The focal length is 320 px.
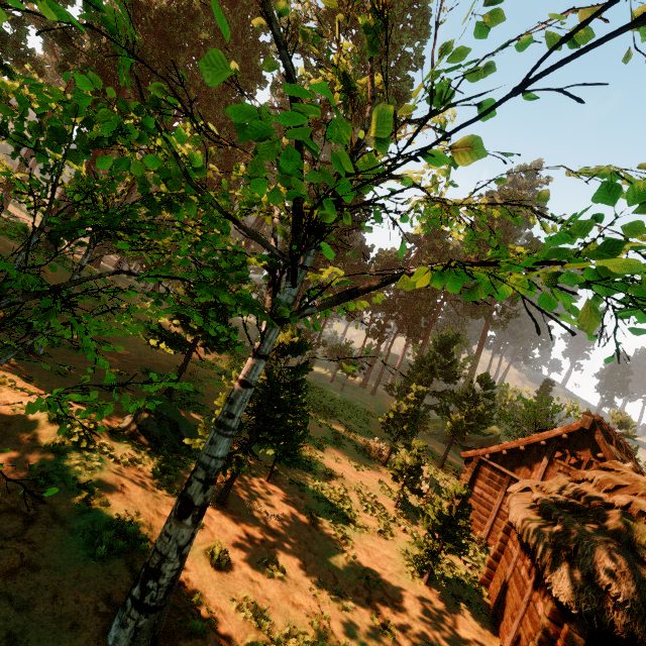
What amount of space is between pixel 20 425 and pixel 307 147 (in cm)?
1056

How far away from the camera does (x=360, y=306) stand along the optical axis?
8.76 metres

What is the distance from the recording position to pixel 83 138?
443cm

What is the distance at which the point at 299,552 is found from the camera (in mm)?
10203

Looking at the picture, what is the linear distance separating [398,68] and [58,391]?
44.9 meters

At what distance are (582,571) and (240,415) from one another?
27.9 feet

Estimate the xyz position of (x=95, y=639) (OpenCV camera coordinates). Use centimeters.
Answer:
(-370, 515, 525)

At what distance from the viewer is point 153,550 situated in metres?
5.50

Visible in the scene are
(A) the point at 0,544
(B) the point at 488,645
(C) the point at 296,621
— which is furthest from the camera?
(B) the point at 488,645

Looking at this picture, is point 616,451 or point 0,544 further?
point 616,451

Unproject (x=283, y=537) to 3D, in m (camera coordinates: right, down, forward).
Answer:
(-1.30, 7.00, 10.55)

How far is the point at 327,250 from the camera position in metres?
4.07

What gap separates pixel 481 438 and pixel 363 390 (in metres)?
18.9

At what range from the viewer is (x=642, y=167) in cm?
456

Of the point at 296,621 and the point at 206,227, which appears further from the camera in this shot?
the point at 296,621

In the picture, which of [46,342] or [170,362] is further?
[170,362]

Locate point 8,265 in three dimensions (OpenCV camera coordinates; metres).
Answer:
(-2.37, -0.43, 2.43)

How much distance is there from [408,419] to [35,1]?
23.1 m

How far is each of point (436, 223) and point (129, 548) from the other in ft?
40.6

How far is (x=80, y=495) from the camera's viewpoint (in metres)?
7.65

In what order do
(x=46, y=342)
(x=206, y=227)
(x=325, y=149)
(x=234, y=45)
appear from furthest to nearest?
(x=325, y=149)
(x=234, y=45)
(x=46, y=342)
(x=206, y=227)

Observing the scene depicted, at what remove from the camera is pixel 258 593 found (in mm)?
7961

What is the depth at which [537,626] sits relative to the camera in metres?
8.49
